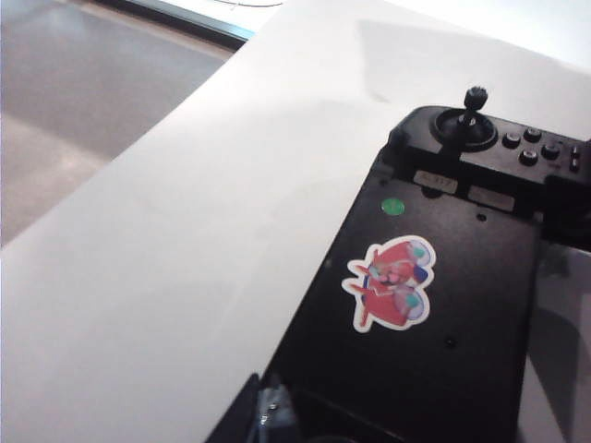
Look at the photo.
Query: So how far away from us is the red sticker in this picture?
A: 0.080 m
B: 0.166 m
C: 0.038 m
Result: B
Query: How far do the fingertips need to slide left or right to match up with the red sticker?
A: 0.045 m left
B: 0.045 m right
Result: B
